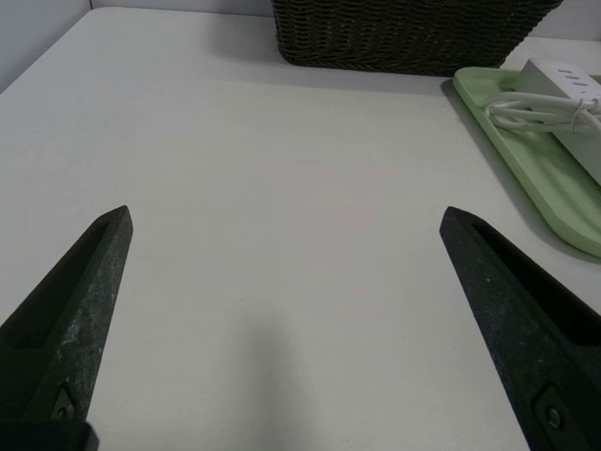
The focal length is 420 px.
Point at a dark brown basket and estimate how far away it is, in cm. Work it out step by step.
Location: (431, 37)
Edges: (277, 38), (524, 38)
Size in the image = 524 - 277 = 247 px
Physical size ≈ 23.9 cm
Distance from the camera = focal length * physical size / size in the image = 420 * 23.9 / 247 = 40.6 cm
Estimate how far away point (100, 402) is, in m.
0.179
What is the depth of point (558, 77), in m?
0.373
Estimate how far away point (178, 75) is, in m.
0.410
